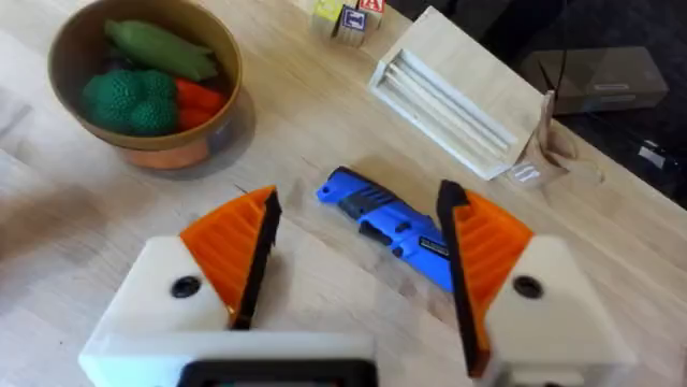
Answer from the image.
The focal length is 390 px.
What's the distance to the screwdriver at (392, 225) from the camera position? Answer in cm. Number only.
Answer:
40.4
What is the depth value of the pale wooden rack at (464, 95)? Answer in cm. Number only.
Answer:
47.4
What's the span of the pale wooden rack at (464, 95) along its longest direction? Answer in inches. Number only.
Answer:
7.9
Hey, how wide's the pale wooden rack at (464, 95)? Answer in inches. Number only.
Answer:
5.4
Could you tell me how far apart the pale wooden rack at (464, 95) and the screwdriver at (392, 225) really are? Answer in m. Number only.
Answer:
0.191
